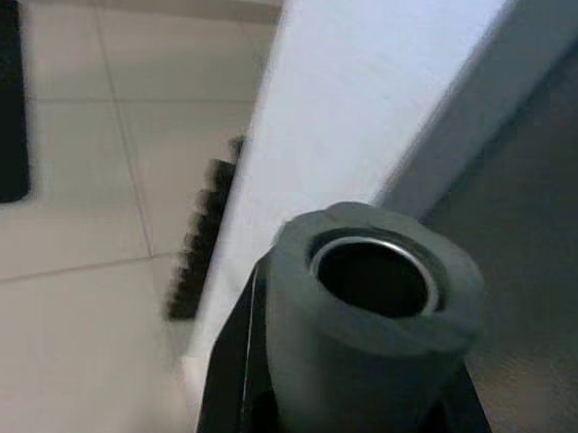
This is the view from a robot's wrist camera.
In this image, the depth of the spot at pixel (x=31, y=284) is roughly 778 millimeters.
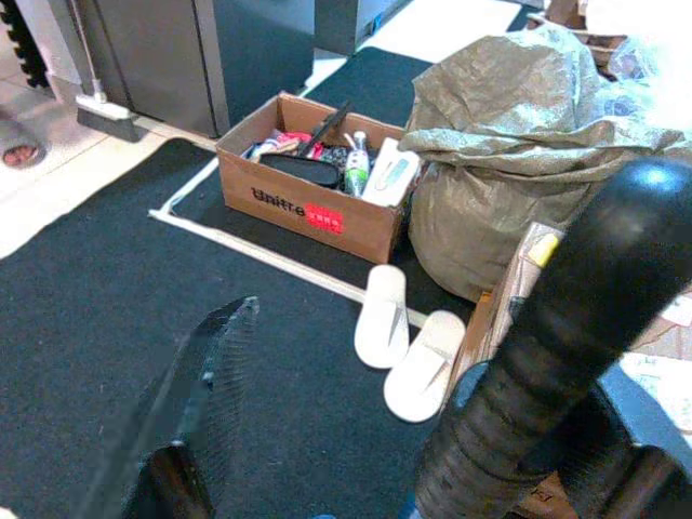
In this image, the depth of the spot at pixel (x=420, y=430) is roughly 776 millimeters.
